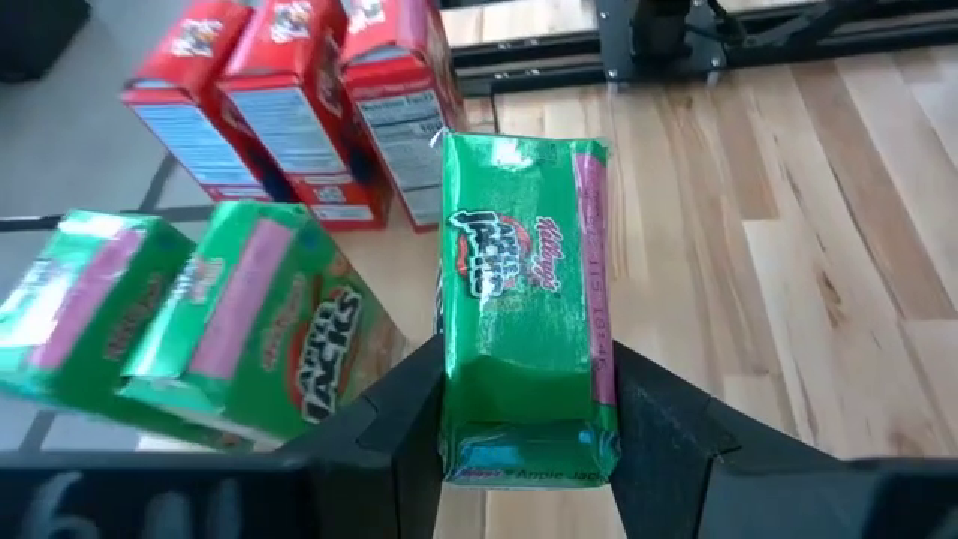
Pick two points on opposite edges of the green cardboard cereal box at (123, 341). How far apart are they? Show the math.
Real span ~ 7.5 cm
Edges: (104, 415), (156, 217)
Span in pixels = sqrt((156 - 104)**2 + (415 - 217)**2) = 205 px
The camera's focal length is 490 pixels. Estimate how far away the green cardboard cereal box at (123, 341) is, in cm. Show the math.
Distance from the camera = focal length * real span / span in pixels = 490 * 7.5 / 205 = 17.9 cm
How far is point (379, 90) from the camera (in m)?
0.212
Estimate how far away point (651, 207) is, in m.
0.465
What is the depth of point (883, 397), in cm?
34.8
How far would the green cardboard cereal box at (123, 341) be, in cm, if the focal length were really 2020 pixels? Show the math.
Distance from the camera = focal length * real span / span in pixels = 2020 * 7.5 / 205 = 73.9 cm
